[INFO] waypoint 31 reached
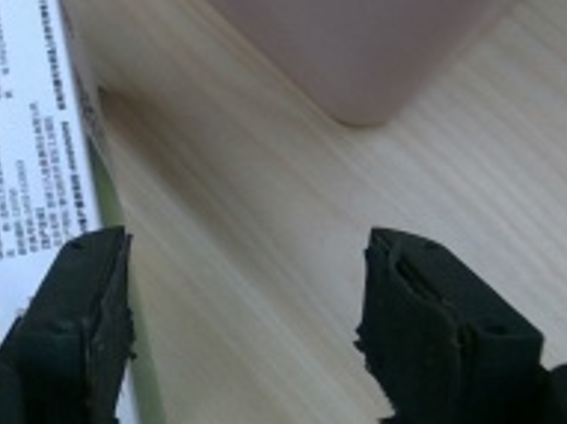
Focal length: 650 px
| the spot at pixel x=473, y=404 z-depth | 7.6 centimetres |
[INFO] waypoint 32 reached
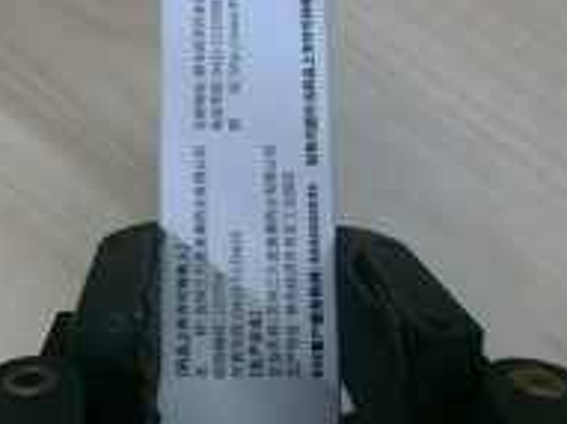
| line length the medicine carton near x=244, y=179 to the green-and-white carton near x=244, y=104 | 1.1 centimetres |
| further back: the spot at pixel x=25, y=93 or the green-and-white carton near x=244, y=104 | the spot at pixel x=25, y=93 |
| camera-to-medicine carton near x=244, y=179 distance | 9.7 centimetres |
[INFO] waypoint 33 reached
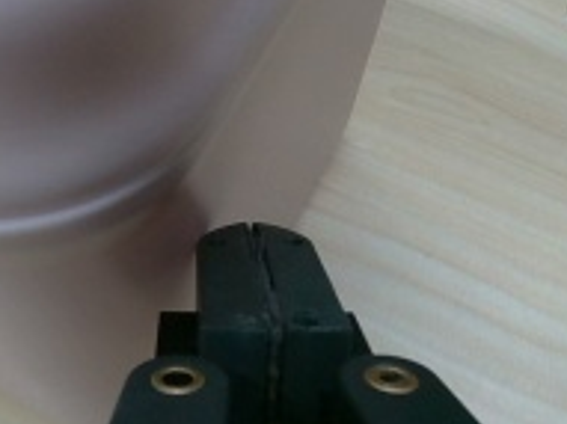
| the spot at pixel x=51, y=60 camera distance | 6.4 centimetres |
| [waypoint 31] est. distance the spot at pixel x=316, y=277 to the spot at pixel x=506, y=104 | 10.3 centimetres |
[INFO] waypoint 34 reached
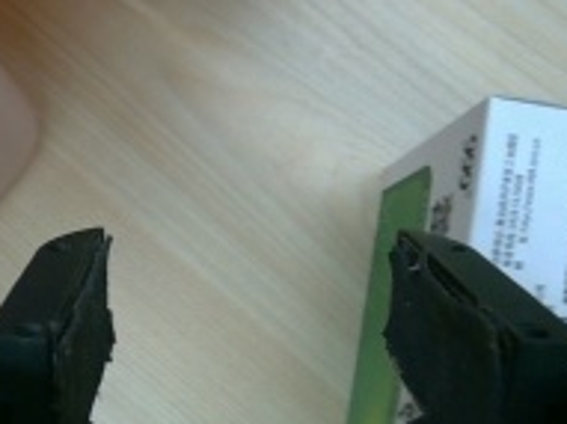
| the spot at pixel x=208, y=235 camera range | 24.7 centimetres |
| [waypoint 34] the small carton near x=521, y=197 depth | 16.4 centimetres |
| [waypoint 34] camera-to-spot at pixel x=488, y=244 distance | 16.2 centimetres |
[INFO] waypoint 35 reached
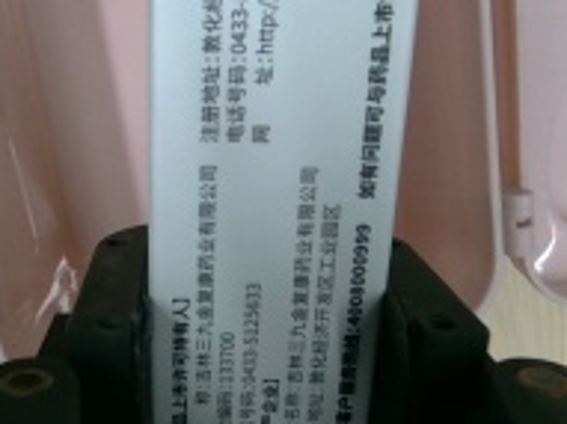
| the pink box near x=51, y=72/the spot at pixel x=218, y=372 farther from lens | the pink box near x=51, y=72 |
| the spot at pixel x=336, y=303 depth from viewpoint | 8.4 centimetres |
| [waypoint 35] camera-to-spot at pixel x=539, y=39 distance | 21.1 centimetres |
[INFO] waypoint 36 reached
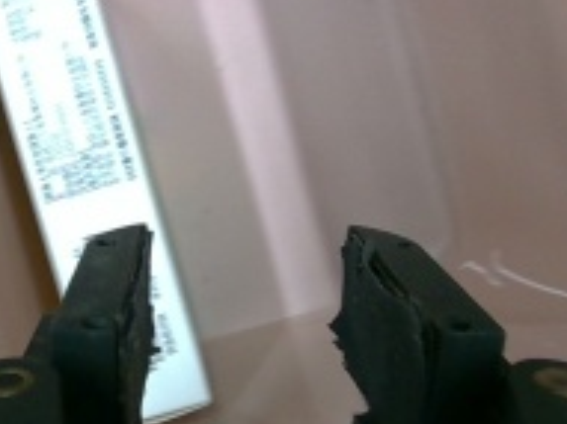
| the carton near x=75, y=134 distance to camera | 15.1 centimetres |
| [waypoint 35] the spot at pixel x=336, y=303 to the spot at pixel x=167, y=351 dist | 2.3 centimetres |
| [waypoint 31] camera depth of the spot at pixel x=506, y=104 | 27.1 centimetres |
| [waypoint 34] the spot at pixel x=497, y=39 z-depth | 27.0 centimetres |
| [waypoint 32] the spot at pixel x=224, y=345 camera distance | 9.2 centimetres |
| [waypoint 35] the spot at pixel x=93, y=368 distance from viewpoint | 7.1 centimetres |
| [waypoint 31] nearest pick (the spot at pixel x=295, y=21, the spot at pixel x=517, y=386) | the spot at pixel x=517, y=386 |
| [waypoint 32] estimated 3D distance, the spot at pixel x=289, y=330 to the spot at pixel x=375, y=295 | 1.6 centimetres |
